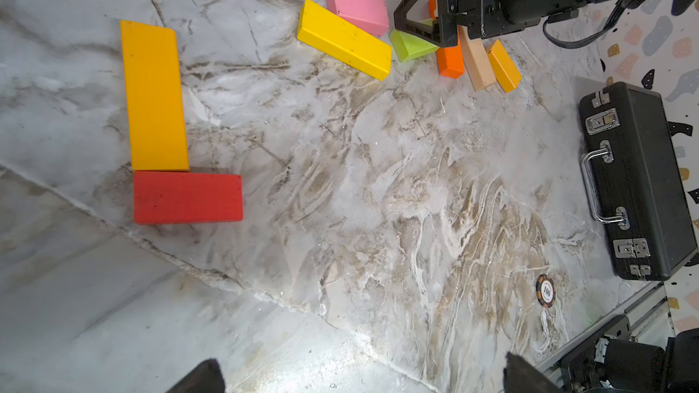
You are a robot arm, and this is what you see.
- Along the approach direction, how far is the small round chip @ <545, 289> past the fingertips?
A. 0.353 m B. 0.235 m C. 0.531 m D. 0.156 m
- B.
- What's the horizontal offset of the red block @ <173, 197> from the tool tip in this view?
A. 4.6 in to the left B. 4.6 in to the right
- A.
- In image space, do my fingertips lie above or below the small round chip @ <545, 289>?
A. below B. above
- A.
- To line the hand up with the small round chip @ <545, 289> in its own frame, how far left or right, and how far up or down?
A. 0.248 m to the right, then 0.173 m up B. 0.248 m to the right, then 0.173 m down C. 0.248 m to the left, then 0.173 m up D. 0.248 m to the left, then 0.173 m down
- B.
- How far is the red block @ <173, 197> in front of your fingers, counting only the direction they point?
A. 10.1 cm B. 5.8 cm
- A.
